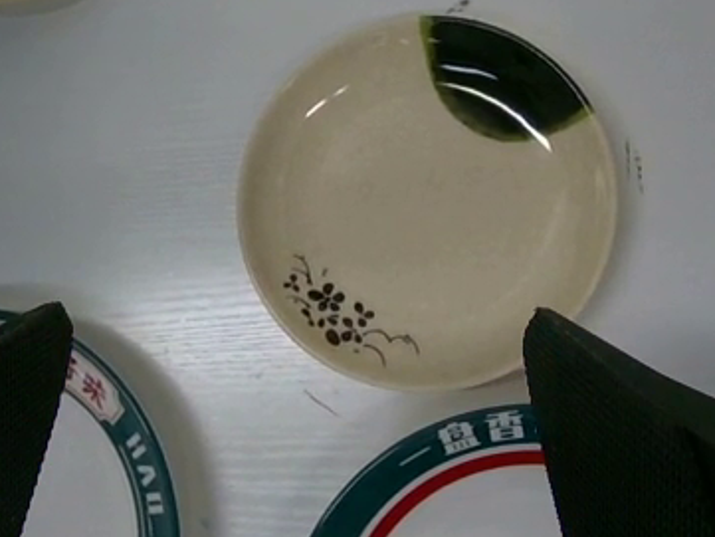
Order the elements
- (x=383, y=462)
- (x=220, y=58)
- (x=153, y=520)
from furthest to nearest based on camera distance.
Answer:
(x=220, y=58) > (x=153, y=520) > (x=383, y=462)

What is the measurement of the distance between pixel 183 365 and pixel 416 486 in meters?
0.113

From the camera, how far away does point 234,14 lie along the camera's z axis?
1.145 ft

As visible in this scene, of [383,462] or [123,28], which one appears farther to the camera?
[123,28]

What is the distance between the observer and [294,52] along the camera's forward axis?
342 millimetres

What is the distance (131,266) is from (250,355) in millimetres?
69

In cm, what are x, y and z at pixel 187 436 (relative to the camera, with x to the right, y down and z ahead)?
(-7.4, 7.2, 33.6)

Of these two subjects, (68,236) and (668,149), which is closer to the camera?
(668,149)

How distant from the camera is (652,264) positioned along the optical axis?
305 millimetres

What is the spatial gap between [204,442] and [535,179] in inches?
6.96

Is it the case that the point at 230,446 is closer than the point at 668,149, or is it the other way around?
the point at 668,149

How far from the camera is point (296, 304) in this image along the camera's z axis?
1.058ft

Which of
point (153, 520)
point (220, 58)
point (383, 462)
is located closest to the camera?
point (383, 462)

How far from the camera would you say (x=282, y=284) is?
32.5 cm

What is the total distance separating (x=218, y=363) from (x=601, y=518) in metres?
0.244

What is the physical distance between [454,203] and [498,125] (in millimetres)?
36

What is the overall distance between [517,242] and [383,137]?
0.232 feet

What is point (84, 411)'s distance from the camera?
34.0 cm

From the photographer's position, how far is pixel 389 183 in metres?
0.325

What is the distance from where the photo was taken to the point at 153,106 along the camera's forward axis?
1.159ft

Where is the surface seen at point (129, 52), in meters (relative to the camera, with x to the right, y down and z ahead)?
(-0.108, -0.102, 0.358)

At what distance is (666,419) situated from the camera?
0.307 ft

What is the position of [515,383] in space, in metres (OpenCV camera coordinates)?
(0.061, 0.044, 0.309)
